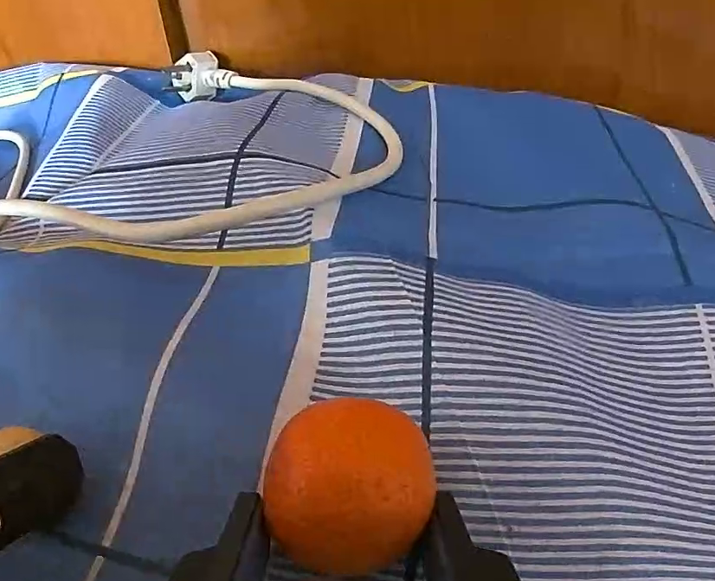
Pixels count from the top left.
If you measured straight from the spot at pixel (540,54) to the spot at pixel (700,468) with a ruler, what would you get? Approx. 0.24 m
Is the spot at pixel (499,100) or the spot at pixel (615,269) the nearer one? The spot at pixel (615,269)
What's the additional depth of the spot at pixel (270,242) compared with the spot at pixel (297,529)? Approx. 0.08 m
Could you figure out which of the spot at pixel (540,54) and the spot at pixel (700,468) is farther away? The spot at pixel (540,54)
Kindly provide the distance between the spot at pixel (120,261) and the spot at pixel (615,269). Approx. 0.17 m
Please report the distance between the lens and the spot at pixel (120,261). Approx. 0.17 m
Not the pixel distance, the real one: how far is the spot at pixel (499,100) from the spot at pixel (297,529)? Approx. 0.24 m
